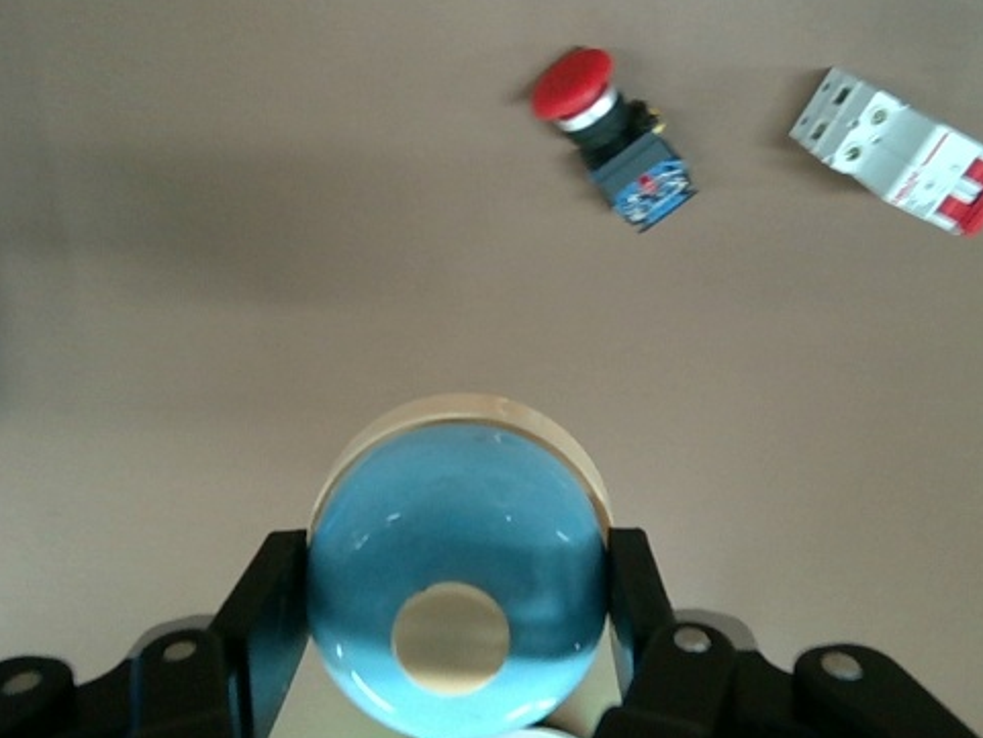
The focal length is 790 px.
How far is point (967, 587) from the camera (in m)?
0.56
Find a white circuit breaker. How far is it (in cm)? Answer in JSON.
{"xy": [914, 160], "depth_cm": 31.3}
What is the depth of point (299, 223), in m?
0.36
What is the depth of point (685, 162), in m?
0.37
